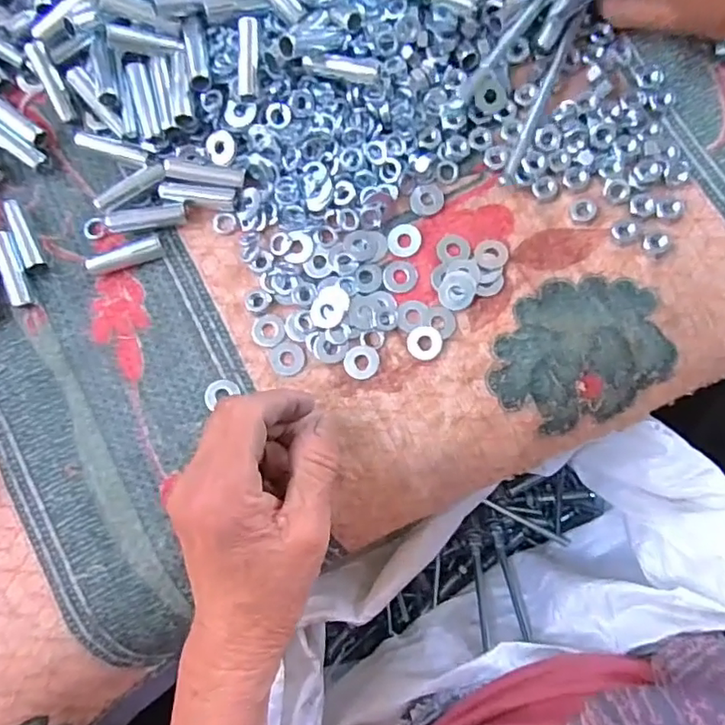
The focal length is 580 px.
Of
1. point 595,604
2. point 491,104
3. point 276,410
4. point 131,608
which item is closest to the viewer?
point 276,410

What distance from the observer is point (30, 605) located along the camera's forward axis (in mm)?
298

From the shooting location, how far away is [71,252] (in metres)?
0.333

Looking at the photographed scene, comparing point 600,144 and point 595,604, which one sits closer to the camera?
point 600,144

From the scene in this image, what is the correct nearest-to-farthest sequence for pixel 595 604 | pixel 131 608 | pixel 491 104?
pixel 131 608 → pixel 491 104 → pixel 595 604

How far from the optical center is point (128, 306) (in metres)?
0.326

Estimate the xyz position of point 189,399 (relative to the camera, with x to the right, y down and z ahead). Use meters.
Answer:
(-0.095, 0.020, 0.319)

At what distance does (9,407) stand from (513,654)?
13.39 inches

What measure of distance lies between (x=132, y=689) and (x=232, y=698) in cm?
13.2

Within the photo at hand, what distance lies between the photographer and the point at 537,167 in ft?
1.065

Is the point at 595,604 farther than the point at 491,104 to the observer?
Yes

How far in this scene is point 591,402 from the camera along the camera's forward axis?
1.026 feet

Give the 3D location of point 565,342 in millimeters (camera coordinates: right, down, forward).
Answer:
(108, -11, 310)

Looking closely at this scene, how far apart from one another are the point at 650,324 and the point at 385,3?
227 millimetres

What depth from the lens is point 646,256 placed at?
31.2cm

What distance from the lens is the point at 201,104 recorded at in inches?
12.72

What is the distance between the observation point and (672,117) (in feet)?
1.069

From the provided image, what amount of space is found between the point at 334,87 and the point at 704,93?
20.7 cm

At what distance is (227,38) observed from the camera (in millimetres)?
321

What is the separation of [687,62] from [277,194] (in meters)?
0.244

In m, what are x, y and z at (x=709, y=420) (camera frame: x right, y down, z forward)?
(0.248, 0.042, 0.416)

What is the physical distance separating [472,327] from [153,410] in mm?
180
